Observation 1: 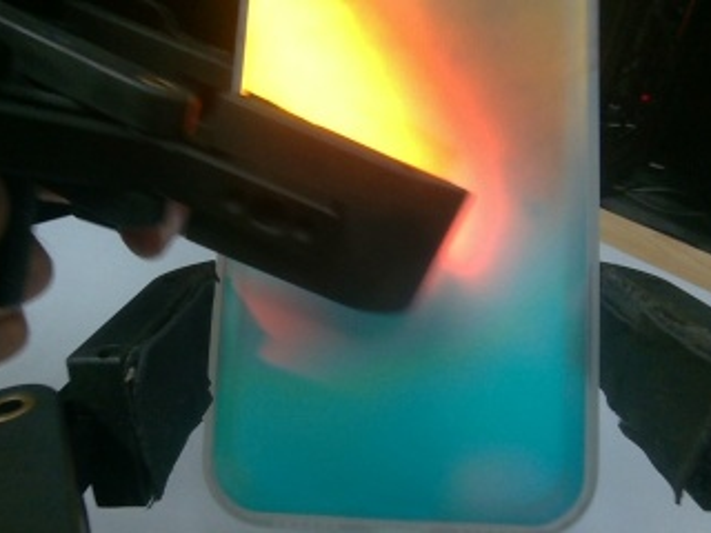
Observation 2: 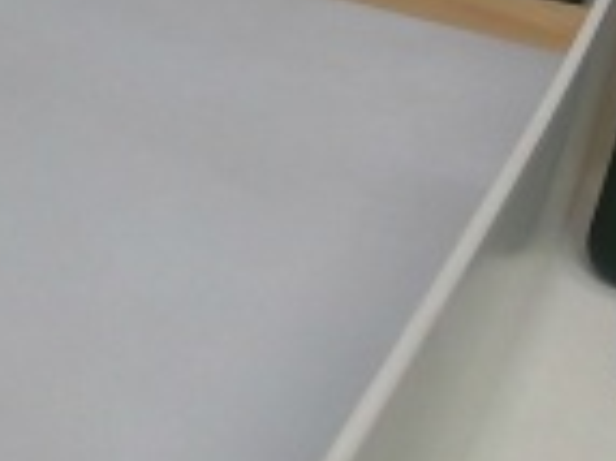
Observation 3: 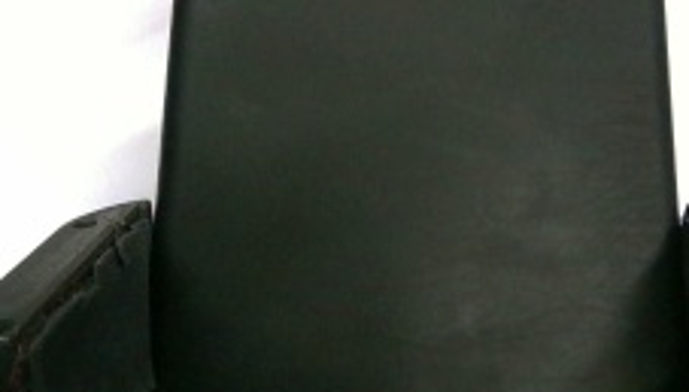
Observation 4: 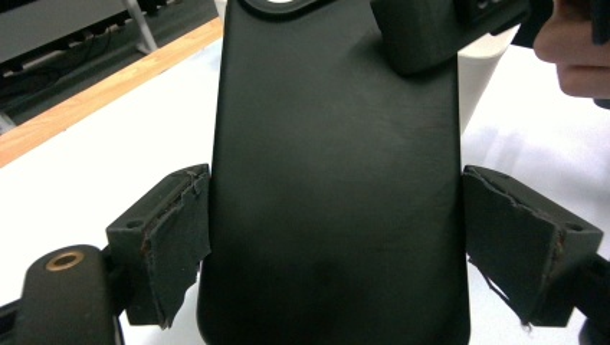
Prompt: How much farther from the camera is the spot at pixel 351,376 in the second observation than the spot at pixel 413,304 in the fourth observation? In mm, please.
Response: 182

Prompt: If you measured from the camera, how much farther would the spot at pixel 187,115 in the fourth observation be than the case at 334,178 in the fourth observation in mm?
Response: 251

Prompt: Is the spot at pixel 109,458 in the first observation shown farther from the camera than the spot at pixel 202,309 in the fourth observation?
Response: No

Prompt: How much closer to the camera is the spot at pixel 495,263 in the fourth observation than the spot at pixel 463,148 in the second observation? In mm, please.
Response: 284

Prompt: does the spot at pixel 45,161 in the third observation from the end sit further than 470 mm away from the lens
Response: No

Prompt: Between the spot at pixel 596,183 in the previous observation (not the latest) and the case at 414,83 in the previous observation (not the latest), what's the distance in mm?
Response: 31

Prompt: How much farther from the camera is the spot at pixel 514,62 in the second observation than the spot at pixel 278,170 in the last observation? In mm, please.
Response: 324

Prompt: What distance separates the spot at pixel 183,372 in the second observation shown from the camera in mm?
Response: 261

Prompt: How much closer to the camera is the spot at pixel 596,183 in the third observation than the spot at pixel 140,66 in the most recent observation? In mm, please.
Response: 358

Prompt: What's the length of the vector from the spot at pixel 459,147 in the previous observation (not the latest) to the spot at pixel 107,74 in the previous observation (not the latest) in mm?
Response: 126

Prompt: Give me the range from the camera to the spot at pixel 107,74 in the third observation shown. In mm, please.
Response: 188

